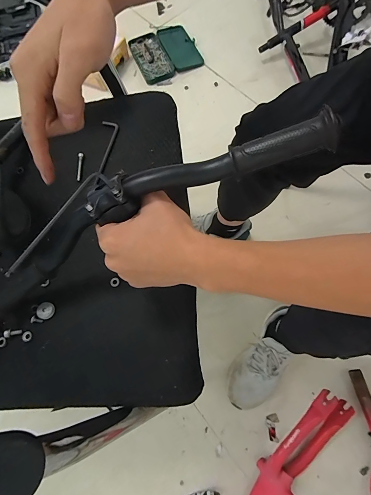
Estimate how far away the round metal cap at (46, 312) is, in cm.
37.1
